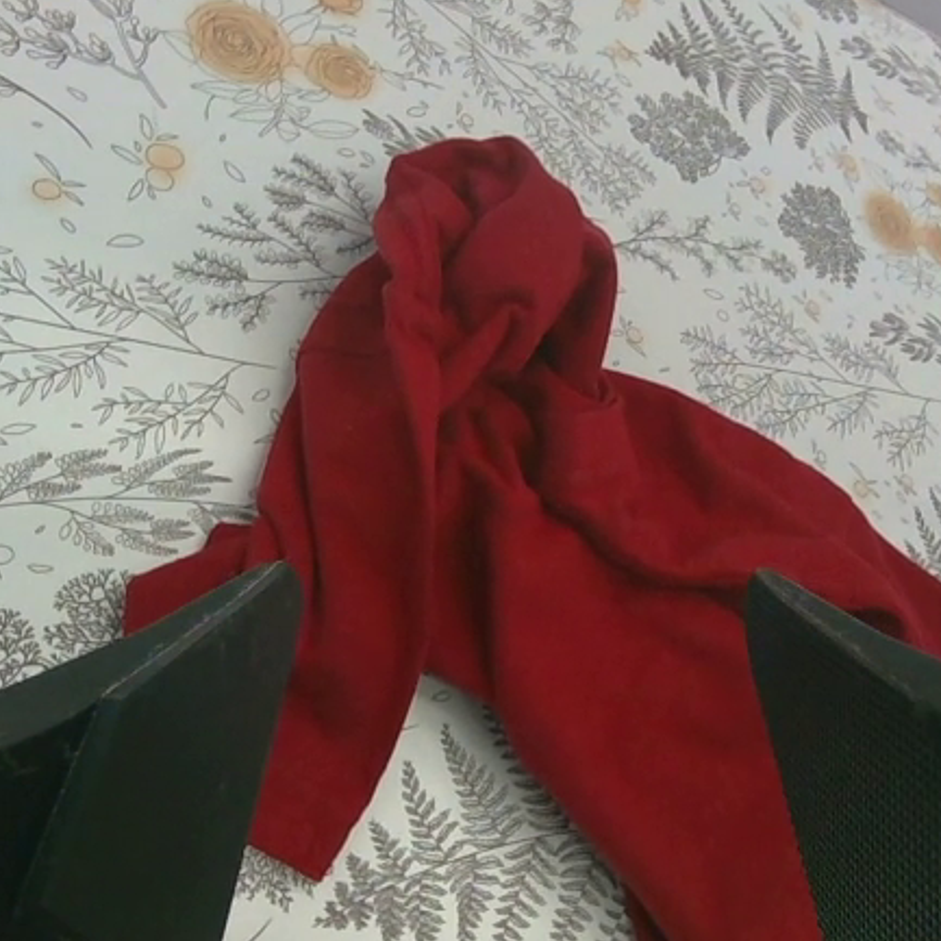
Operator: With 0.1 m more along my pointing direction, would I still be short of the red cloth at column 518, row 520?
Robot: No.
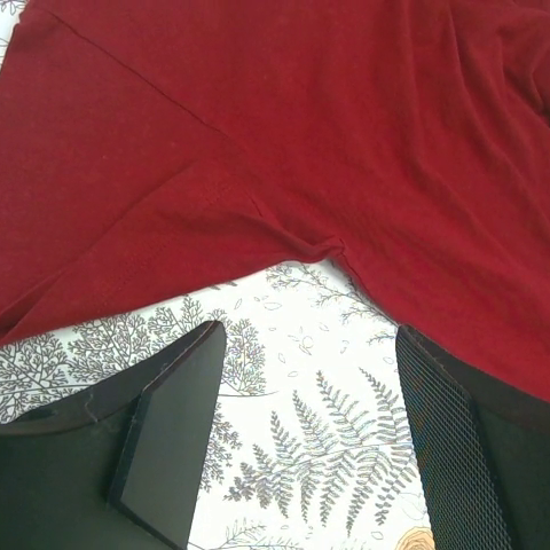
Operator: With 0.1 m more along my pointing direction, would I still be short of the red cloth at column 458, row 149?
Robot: Yes.
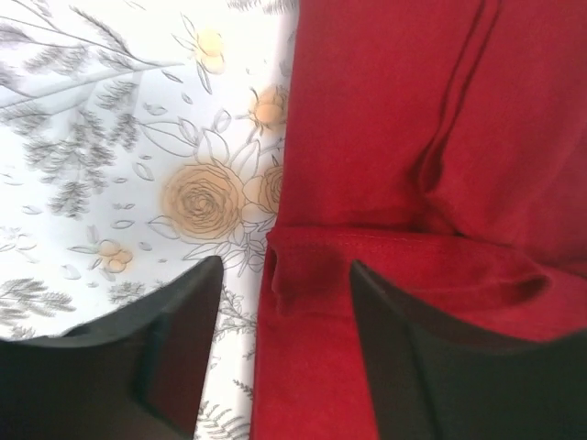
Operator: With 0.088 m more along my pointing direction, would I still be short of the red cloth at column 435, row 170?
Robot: No.
